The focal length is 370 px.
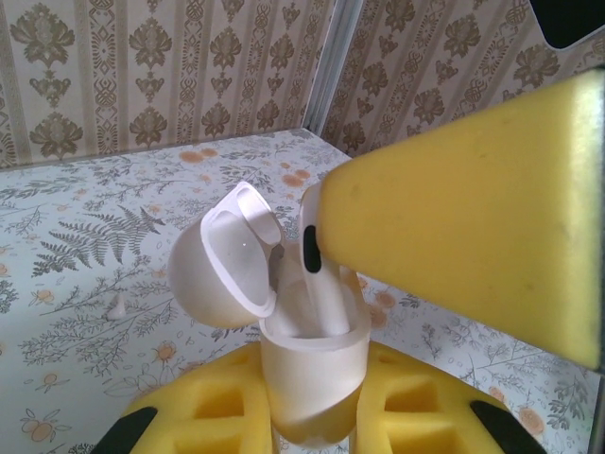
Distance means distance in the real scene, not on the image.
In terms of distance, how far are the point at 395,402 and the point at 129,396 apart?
0.308m

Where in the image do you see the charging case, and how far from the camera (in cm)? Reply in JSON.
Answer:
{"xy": [314, 373], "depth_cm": 6.1}

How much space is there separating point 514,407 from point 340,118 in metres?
0.696

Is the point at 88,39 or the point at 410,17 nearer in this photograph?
the point at 88,39

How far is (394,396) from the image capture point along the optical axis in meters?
0.069

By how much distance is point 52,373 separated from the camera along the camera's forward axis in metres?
0.303

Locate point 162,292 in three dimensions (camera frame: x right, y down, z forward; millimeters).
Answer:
(-156, 71, 398)

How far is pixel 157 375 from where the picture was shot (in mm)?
326

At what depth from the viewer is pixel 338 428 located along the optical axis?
0.068 metres

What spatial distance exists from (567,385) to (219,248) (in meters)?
0.552

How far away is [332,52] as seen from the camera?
83.5 cm

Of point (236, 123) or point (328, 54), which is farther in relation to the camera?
point (328, 54)

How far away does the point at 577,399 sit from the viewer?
0.440m

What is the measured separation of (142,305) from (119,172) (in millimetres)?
260

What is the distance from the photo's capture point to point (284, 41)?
745 mm

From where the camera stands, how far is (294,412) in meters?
0.065

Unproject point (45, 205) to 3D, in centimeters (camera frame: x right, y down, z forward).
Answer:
(-32.3, -2.7, 45.2)

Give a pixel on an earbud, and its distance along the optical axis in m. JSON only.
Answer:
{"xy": [318, 270], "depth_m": 0.065}

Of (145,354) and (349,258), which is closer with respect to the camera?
(349,258)
